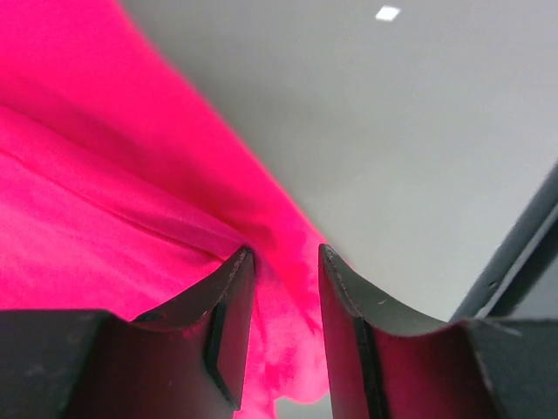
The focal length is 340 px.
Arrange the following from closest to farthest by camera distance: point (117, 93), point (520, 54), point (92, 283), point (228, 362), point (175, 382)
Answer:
point (175, 382) → point (228, 362) → point (117, 93) → point (520, 54) → point (92, 283)

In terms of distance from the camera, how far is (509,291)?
0.229m

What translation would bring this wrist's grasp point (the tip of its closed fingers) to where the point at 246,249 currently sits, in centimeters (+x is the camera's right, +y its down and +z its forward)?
(-1.6, -0.3, -1.2)

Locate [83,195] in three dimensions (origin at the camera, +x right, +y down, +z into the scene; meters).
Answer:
(-0.085, -0.006, 0.144)

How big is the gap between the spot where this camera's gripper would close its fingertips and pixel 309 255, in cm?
3.0

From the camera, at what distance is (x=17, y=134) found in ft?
0.425

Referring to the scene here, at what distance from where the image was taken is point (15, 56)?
0.398 ft

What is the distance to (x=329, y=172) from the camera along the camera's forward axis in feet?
0.550

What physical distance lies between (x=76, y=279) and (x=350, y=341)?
0.516 ft

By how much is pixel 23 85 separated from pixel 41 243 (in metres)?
0.072

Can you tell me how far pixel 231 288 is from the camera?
0.318ft

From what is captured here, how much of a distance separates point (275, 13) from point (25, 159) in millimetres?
114

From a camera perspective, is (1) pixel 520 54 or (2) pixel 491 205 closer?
(1) pixel 520 54

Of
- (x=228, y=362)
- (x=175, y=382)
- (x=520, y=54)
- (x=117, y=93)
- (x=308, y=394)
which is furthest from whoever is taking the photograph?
(x=308, y=394)

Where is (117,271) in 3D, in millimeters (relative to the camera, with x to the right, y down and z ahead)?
(-82, 30, 166)

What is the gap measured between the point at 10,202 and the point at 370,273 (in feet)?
0.598

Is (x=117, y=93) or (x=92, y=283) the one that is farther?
(x=92, y=283)

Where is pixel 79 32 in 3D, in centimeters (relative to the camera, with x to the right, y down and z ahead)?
(-7.3, -6.3, 12.1)

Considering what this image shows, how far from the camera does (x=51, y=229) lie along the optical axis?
151mm

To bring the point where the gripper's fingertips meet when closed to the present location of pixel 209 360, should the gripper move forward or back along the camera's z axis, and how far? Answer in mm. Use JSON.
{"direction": "back", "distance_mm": 87}

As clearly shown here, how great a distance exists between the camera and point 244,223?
0.161 m

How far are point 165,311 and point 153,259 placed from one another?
9.0 centimetres

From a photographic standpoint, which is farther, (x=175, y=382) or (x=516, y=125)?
(x=516, y=125)

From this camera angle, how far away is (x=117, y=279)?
0.556 ft

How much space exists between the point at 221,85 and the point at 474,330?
136 millimetres

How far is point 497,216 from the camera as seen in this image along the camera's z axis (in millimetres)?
192

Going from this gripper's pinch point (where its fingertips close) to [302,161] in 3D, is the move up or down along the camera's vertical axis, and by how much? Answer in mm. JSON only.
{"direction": "up", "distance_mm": 43}
